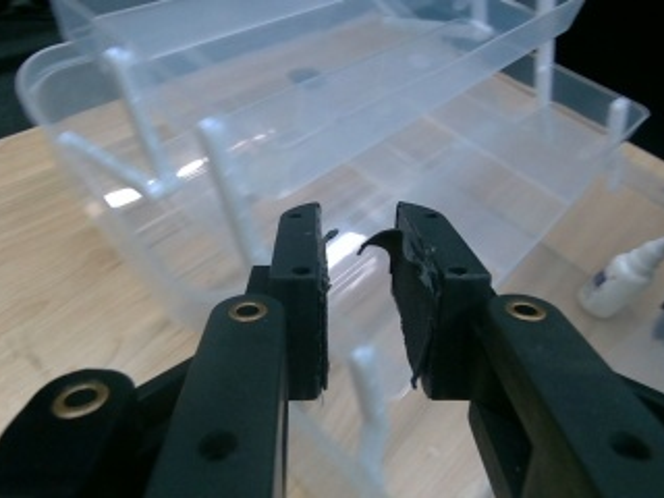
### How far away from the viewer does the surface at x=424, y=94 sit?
20.8 centimetres

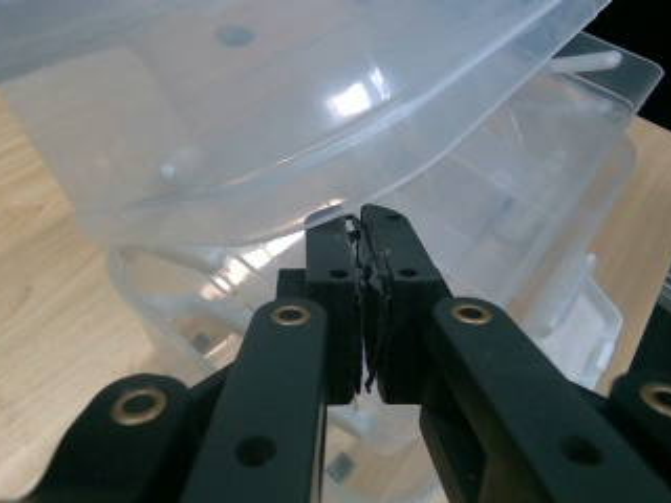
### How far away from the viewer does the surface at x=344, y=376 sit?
8.3 centimetres

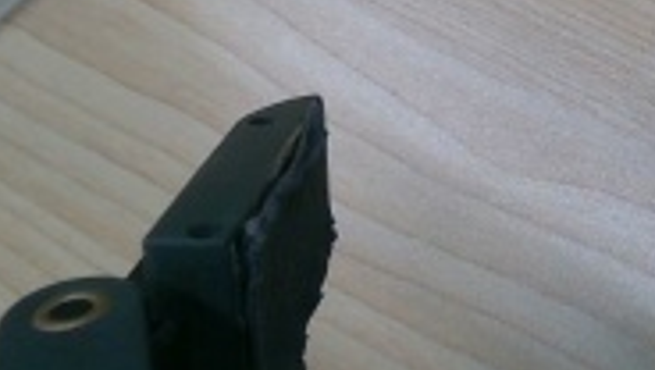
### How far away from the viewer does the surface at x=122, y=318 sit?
7.0 centimetres

